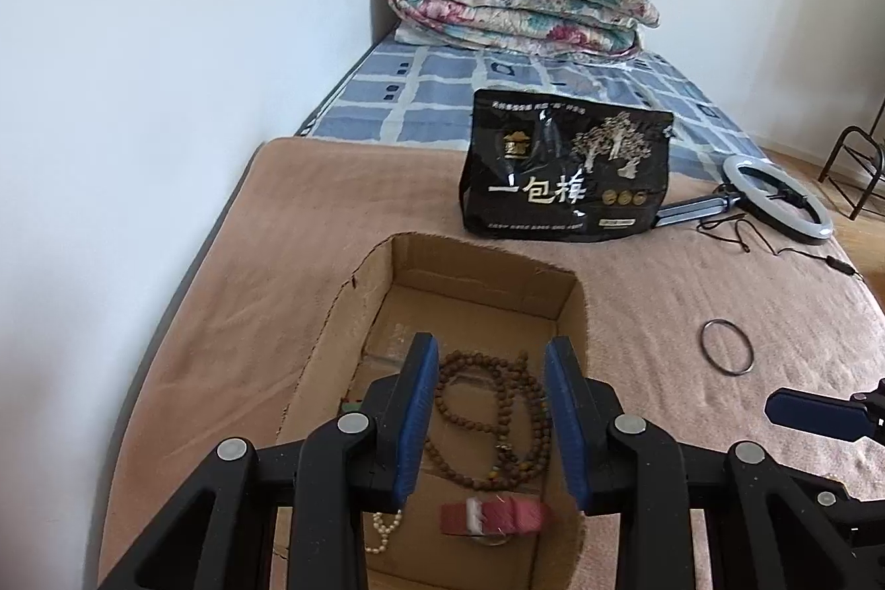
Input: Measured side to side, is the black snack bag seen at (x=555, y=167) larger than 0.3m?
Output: no
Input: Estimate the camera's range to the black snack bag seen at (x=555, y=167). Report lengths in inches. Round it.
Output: around 16in
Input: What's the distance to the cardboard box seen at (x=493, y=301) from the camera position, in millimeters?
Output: around 359mm
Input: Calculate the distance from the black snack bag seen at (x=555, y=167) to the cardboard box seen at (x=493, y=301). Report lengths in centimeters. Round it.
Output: around 16cm
